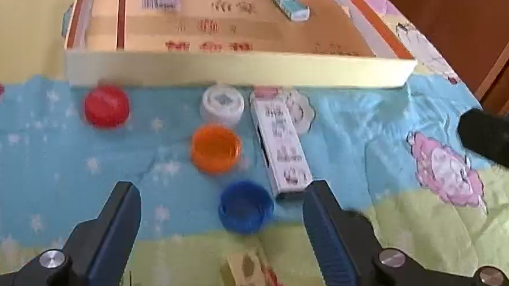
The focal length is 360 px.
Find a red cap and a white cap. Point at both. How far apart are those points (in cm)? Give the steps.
Red cap: pixel (106, 106), depth ≈ 21.9 cm
White cap: pixel (223, 103), depth ≈ 24.2 cm
Gap across the image ≈ 7.4 cm
Depth gap = 24.2 - 21.9 = 2.3 cm
Total distance = √(gap across the image² + depth gap²) = √(7.4² + 2.3²) = 7.7 cm
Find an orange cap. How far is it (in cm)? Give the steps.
Location: (216, 149)
Edge pixels: (190, 149), (241, 149)
Span in pixels = 241 - 190 = 51 px
Actual span ≈ 3.1 cm
Depth = focal length × actual span / span in pixels = 360 × 3.1 / 51 = 21.9 cm
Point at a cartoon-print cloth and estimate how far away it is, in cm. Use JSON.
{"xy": [53, 155], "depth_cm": 19.5}
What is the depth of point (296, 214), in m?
0.20
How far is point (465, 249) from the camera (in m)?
0.19
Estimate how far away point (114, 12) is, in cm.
30.8
